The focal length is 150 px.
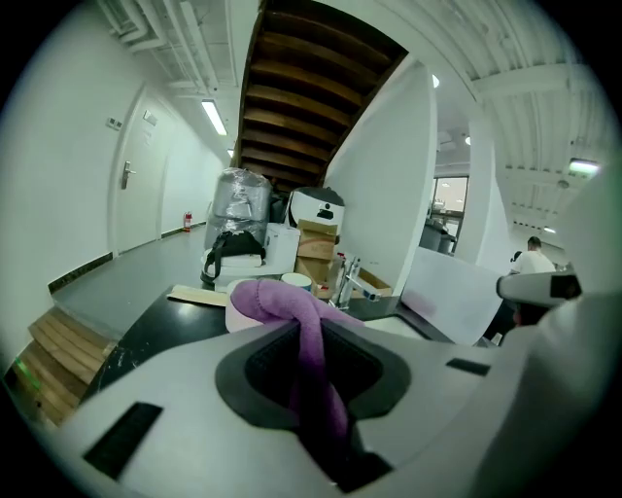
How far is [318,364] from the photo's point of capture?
9.1cm

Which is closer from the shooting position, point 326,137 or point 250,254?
point 250,254

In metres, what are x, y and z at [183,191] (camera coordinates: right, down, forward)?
(-2.617, -1.176, 2.364)

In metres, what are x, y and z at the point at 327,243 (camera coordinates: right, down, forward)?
(0.138, -0.035, 1.185)

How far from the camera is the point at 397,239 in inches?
36.73

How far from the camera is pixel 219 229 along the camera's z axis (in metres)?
1.143

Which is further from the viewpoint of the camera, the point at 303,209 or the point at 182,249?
the point at 182,249

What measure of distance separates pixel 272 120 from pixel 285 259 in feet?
5.184

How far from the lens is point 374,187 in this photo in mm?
1212

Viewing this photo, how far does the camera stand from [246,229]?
1226mm

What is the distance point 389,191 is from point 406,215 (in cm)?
28.6

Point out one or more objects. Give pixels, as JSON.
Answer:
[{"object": "purple towel", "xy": [309, 335]}]

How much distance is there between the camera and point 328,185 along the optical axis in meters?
2.228

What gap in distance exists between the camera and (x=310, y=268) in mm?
1233

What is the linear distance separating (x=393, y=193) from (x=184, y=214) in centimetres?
378.6

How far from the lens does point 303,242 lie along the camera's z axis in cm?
111.3

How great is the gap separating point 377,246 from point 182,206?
3624 mm

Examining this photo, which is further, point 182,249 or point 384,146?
point 182,249
